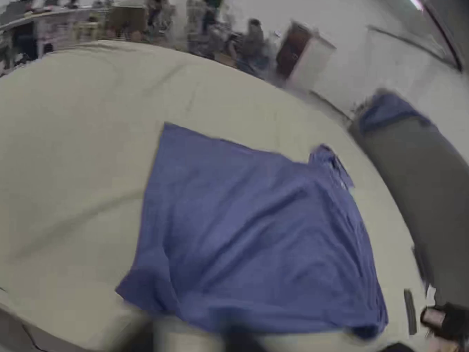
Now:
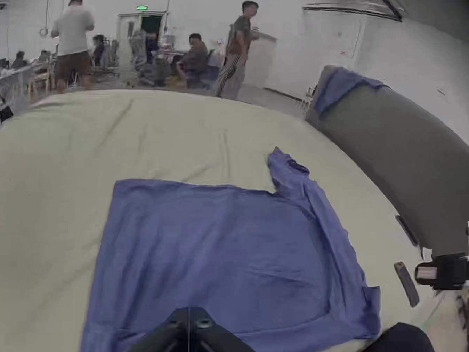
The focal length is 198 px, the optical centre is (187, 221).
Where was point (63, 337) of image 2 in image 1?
[73, 269]
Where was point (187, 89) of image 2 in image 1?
[237, 68]
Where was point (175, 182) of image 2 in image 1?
[226, 140]
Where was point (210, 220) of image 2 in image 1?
[256, 186]
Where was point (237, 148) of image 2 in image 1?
[285, 132]
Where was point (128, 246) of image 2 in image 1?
[170, 186]
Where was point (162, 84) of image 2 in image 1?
[212, 58]
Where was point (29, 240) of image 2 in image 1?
[57, 159]
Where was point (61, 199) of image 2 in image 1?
[102, 127]
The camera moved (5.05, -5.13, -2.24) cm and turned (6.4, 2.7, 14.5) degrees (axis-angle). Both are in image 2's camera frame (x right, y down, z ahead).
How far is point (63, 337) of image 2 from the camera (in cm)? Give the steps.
Match in image 1: (73, 269)
Lens distortion: too large to triangulate
Estimated depth: about 20.9 cm
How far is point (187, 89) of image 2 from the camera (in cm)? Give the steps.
Match in image 1: (237, 68)
Lens distortion: too large to triangulate
Estimated depth: about 355.1 cm
